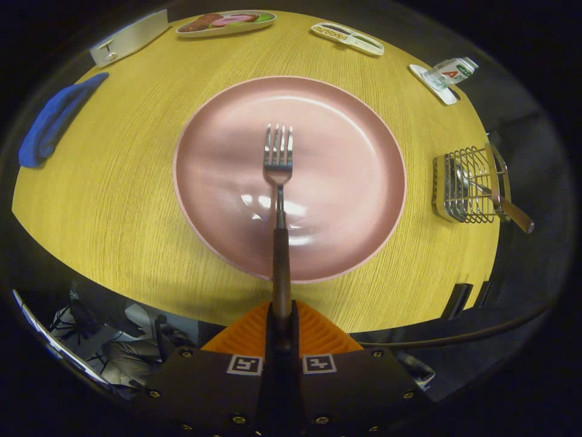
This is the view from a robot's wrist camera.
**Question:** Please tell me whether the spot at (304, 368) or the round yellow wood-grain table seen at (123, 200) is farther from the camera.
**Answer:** The round yellow wood-grain table seen at (123, 200), it's more distant.

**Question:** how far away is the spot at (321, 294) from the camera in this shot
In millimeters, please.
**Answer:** I'd estimate 178 millimeters.

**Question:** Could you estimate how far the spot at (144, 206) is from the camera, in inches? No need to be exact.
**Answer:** Approximately 6 inches.

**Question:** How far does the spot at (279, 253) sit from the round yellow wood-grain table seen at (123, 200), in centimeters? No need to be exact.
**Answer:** They're about 16 centimeters apart.

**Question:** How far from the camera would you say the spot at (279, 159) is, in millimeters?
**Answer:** 163 millimeters from the camera.

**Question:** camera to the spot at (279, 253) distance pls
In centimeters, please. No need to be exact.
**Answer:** About 13 centimeters.

